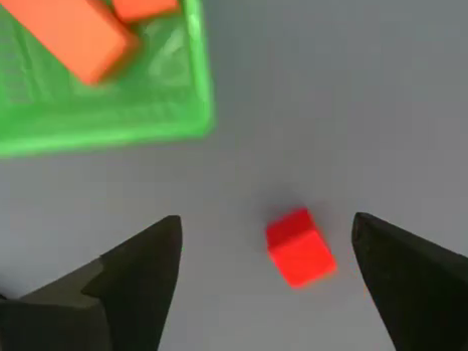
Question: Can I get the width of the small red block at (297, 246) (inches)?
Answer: 1.3 in

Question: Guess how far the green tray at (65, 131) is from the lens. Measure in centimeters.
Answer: 14.4 cm

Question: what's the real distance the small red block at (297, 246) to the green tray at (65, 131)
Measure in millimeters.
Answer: 134 mm

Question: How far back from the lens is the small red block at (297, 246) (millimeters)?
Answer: 188 mm

